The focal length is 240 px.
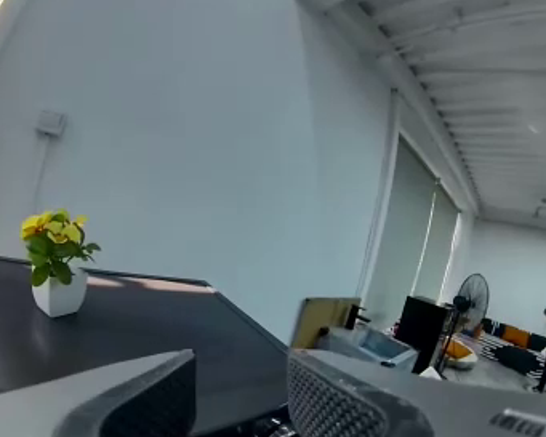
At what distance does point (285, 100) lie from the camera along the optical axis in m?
1.15

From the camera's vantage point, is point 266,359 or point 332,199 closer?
point 266,359

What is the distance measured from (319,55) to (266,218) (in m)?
1.01

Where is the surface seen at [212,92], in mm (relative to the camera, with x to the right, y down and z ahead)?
(-239, -525, 916)

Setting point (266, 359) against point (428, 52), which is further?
point (428, 52)

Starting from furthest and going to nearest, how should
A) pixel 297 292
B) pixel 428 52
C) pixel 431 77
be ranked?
pixel 431 77 → pixel 428 52 → pixel 297 292

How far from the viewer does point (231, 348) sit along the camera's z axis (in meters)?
0.34

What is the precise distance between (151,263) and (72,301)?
587 millimetres

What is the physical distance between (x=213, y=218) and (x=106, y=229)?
0.42 metres

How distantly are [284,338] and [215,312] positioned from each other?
1.02 m

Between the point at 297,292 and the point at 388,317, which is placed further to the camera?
the point at 388,317

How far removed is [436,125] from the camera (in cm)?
221.6

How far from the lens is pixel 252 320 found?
1.568 ft

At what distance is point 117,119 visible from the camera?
71.2cm

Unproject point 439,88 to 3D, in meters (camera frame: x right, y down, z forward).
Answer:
(1.550, -1.203, 1.908)

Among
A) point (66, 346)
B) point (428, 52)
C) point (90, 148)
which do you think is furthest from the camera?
point (428, 52)

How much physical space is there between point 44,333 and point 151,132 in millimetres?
763

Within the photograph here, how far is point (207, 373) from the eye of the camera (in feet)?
0.84

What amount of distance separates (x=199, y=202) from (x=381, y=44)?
1721 mm

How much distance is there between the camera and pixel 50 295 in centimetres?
23.7

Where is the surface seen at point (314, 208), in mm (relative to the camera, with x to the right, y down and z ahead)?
(233, -55, 1350)

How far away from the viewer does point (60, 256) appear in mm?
248

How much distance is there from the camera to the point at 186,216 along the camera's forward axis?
0.91m
